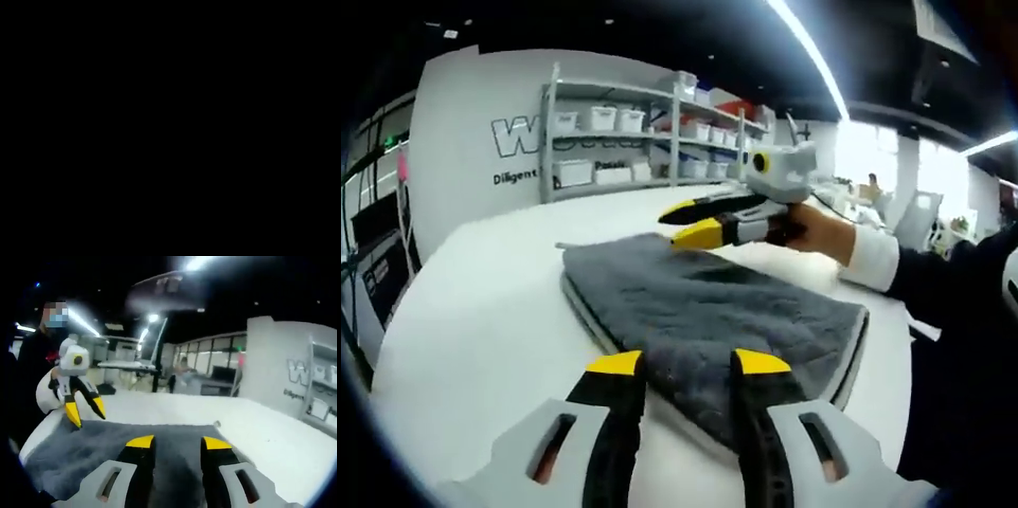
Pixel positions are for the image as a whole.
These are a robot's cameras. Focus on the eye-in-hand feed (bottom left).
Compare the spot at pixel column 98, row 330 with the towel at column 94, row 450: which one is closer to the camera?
the towel at column 94, row 450
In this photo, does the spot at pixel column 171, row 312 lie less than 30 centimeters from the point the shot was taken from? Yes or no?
no
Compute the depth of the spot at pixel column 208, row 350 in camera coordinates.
437.7 centimeters
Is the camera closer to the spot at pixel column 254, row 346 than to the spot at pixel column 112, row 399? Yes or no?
no
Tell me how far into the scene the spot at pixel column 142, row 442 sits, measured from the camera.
8.8 centimeters
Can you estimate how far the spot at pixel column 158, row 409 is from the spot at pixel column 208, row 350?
455.4 centimeters
